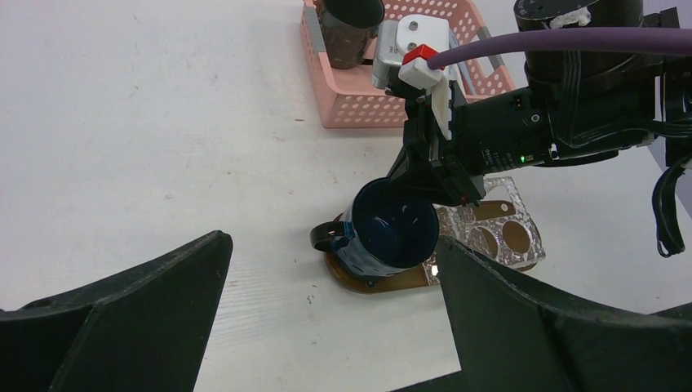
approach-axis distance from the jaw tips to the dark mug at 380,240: 12 centimeters
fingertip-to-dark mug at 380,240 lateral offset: right 4 centimeters
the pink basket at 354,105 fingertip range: 32 centimeters
